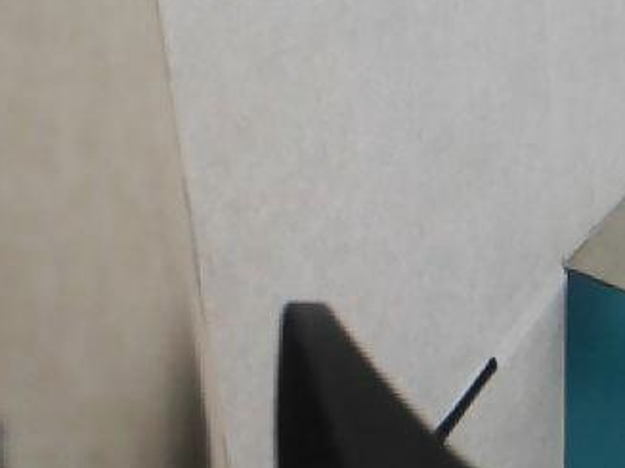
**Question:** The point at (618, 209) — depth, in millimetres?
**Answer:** 366

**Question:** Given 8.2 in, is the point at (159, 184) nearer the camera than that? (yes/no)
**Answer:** Yes

